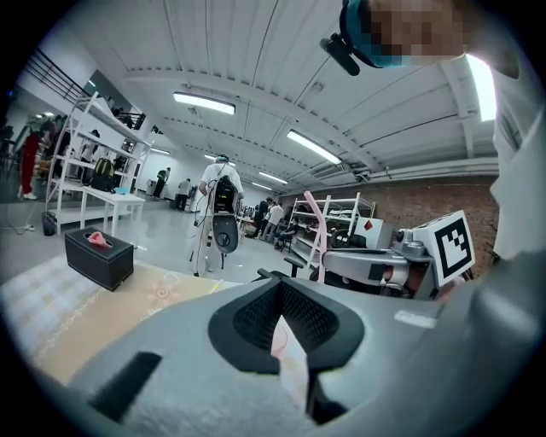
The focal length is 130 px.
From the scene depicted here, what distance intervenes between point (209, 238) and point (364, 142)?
351.5 centimetres

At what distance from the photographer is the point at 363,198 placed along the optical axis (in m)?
2.950

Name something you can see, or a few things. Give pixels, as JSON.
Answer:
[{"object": "held pink straw", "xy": [322, 241]}]

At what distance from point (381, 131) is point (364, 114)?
475mm

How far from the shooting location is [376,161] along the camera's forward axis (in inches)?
95.08

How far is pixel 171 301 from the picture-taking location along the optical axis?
0.842ft

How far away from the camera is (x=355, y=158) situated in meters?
2.669

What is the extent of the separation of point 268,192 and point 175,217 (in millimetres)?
3639

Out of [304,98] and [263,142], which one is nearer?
[304,98]

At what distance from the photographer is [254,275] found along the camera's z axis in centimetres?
209.8

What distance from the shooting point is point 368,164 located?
92.16 inches

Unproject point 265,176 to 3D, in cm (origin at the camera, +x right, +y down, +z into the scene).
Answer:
(-42.8, -162.4, 509.5)

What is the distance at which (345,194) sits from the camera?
3.584 m

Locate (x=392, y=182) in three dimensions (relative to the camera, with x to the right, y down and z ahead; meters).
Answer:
(2.596, -0.756, 2.244)

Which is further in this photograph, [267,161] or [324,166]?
[267,161]

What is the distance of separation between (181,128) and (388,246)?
19.957 ft

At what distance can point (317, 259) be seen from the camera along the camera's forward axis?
3639mm

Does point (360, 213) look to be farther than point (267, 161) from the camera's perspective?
No
